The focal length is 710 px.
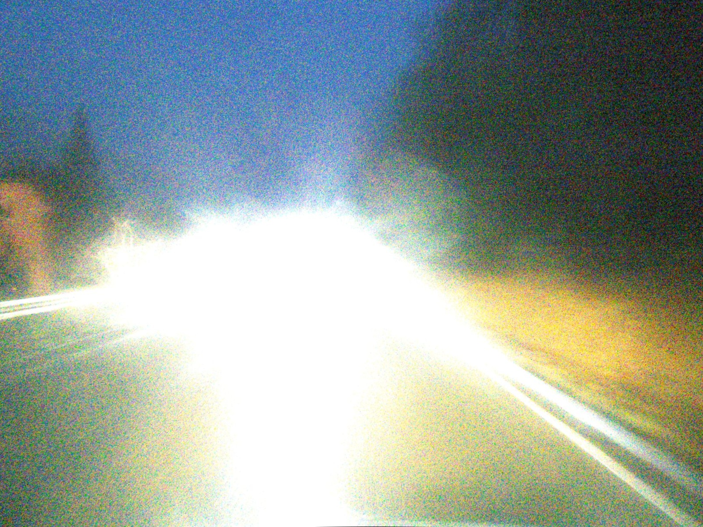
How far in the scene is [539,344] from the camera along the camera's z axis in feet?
41.6

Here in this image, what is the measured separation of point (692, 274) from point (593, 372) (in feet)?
10.4

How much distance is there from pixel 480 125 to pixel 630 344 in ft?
90.0

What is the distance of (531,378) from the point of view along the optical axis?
30.2 feet

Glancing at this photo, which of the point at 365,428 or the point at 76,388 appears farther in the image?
the point at 76,388

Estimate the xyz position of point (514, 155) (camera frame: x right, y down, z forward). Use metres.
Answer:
(6.24, -3.94, 26.98)

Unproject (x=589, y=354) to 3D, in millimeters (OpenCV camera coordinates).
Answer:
(3520, 1285, 10410)

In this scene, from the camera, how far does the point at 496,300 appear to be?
18.9m

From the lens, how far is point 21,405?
24.9ft

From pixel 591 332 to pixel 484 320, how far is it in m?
6.05

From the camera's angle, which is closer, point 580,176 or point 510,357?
point 510,357

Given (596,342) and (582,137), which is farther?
(582,137)

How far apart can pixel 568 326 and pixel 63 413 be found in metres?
8.75

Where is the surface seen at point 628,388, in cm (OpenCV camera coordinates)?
(330, 143, 836)

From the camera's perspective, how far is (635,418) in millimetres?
6612

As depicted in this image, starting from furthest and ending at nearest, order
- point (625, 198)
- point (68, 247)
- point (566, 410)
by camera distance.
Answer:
point (68, 247), point (625, 198), point (566, 410)

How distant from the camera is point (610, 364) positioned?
31.4 ft

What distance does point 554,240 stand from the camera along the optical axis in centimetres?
2250

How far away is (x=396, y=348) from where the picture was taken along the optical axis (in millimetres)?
12668

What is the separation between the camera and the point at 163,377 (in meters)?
9.33

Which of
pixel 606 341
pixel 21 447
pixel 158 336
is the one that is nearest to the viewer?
pixel 21 447

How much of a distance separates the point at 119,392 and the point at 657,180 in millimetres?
13506

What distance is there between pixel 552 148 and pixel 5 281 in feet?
97.1
